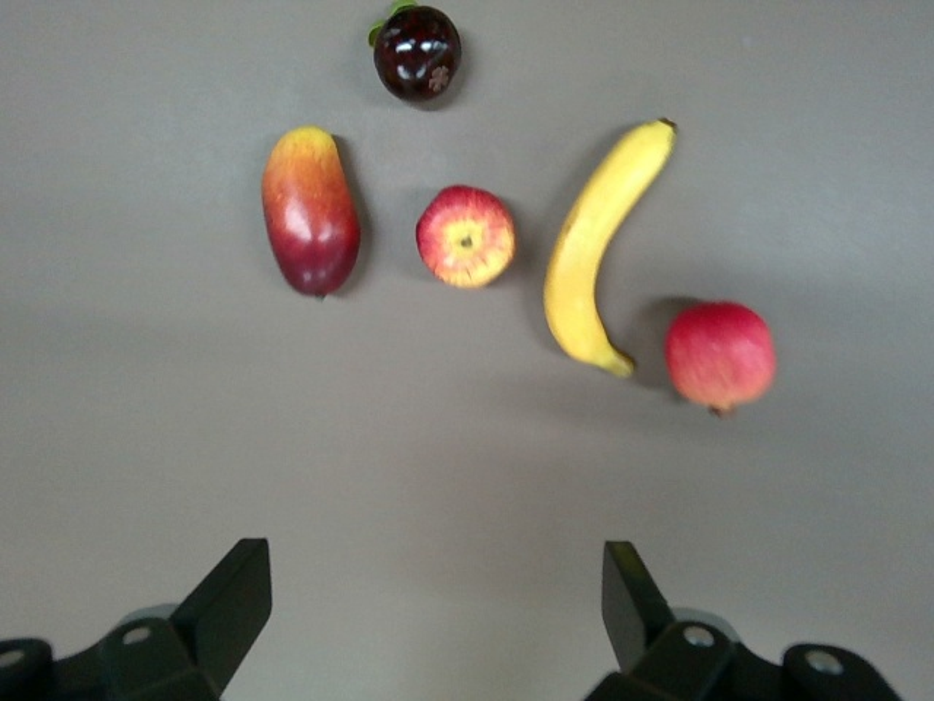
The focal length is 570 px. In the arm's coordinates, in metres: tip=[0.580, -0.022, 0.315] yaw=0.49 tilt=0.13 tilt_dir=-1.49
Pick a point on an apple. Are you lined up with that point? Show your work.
Apple: pixel (464, 234)
Where the gripper would land: (478, 354)
Error right in the picture ≈ -0.005 m
Error up in the picture ≈ 0.098 m
Picture right, in the arm's axes = (cos(yaw), sin(yaw)) = (cos(0.49), sin(0.49)) = (0.882, 0.471)
Picture up, in the arm's axes = (-sin(yaw), cos(yaw)) = (-0.471, 0.882)
Move = error right × picture right + error up × picture up = -0.005 × (0.882, 0.471) + 0.098 × (-0.471, 0.882) = (-0.051, 0.084) m
Goal = tip + move = (0.580, -0.022) + (-0.051, 0.084) = (0.529, 0.062) m
Distance to move = √((-0.051)² + 0.084²) = 0.098 m
Lined up (within 0.02 m)? 0.098 ≥ 0.02, so no
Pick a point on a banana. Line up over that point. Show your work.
Banana: pixel (593, 256)
Where the gripper would land: (478, 354)
Error right in the picture ≈ 0.087 m
Error up in the picture ≈ 0.080 m
Picture right, in the arm's axes = (cos(yaw), sin(yaw)) = (cos(0.49), sin(0.49)) = (0.882, 0.471)
Picture up, in the arm's axes = (-sin(yaw), cos(yaw)) = (-0.471, 0.882)
Move = error right × picture right + error up × picture up = 0.087 × (0.882, 0.471) + 0.080 × (-0.471, 0.882) = (0.039, 0.112) m
Goal = tip + move = (0.580, -0.022) + (0.039, 0.112) = (0.619, 0.090) m
Distance to move = √(0.039² + 0.112²) = 0.119 m
Lined up to begin with (within 0.02 m)? 0.119 ≥ 0.02, so no
